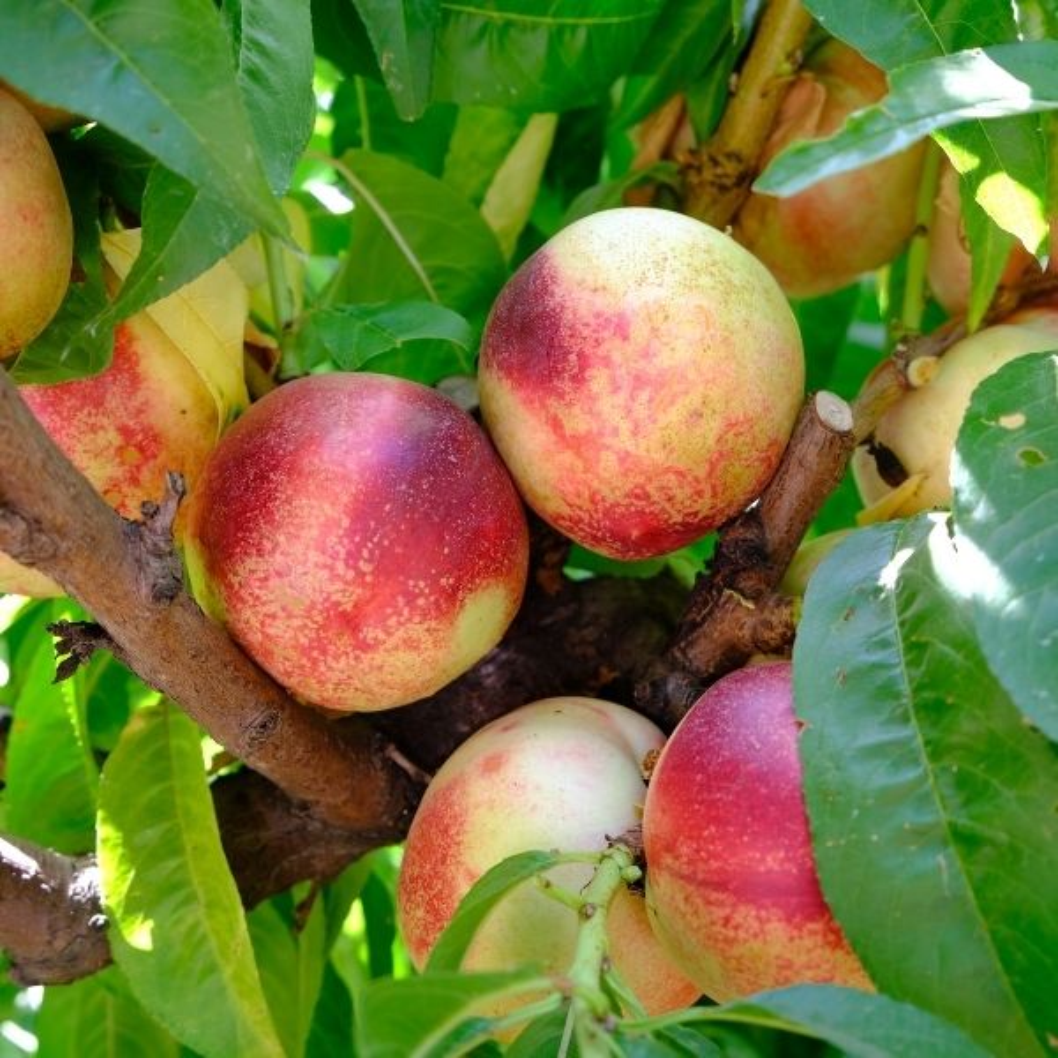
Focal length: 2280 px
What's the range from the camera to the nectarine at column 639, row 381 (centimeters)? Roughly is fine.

Roughly 46 centimeters.

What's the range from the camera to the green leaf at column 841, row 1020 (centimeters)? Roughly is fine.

Roughly 37 centimeters.

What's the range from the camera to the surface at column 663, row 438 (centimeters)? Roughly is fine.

Roughly 47 centimeters.

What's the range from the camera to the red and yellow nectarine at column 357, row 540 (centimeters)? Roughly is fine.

Roughly 46 centimeters.

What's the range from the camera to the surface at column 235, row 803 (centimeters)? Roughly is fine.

Roughly 56 centimeters.

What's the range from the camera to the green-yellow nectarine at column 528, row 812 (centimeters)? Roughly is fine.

Roughly 46 centimeters.

